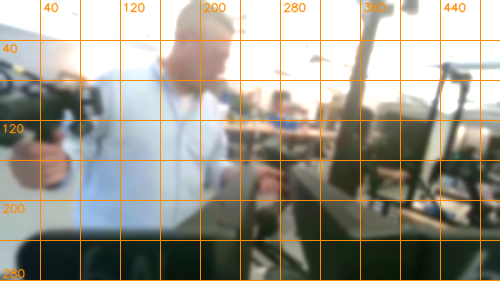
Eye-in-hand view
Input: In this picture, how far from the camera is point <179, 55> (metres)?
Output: 0.60 m
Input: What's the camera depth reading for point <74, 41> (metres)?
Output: 3.51 m
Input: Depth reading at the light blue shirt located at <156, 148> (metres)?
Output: 0.60 m
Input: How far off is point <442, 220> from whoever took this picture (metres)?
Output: 1.50 m
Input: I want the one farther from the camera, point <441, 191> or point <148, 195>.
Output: point <441, 191>
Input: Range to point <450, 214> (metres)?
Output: 1.52 m
